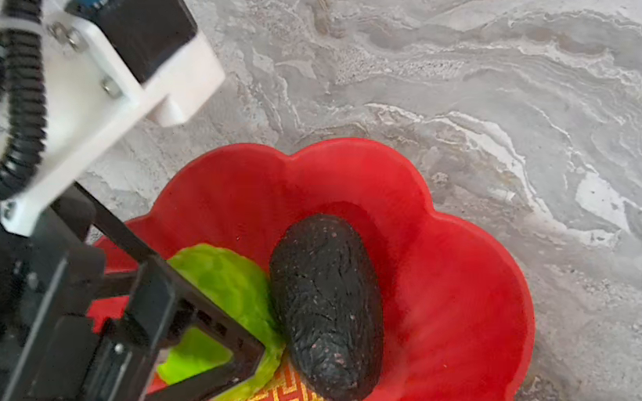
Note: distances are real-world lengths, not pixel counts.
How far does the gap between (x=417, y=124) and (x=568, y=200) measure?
0.103 meters

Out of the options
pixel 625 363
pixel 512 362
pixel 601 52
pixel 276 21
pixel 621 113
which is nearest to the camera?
pixel 512 362

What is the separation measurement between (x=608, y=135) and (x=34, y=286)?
0.969 ft

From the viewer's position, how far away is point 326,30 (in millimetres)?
409

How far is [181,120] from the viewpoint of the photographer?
194 millimetres

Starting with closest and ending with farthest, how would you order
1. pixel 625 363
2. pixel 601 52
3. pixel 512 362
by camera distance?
pixel 512 362, pixel 625 363, pixel 601 52

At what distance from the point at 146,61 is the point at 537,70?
0.254 m

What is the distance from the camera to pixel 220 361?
8.68 inches

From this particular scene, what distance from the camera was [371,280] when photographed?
10.14 inches

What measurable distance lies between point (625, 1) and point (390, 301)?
0.242 m

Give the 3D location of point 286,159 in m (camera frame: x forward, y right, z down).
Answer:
(0.294, -0.019, -0.021)

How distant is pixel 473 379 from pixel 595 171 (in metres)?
0.139

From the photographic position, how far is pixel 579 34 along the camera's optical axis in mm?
343

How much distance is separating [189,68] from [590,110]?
9.47 inches

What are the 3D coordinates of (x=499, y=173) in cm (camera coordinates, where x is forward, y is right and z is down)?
(31.0, 10.5, -1.4)

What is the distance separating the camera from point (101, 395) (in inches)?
6.31

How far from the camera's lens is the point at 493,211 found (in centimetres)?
30.0

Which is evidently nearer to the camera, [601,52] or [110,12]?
[110,12]

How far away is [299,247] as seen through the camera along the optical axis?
0.842 feet

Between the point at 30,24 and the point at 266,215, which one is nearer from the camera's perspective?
the point at 30,24

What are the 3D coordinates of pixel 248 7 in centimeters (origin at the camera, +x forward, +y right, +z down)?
(44.8, -6.1, -14.9)

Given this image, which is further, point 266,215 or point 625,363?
point 266,215

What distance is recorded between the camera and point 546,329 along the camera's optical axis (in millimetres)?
261
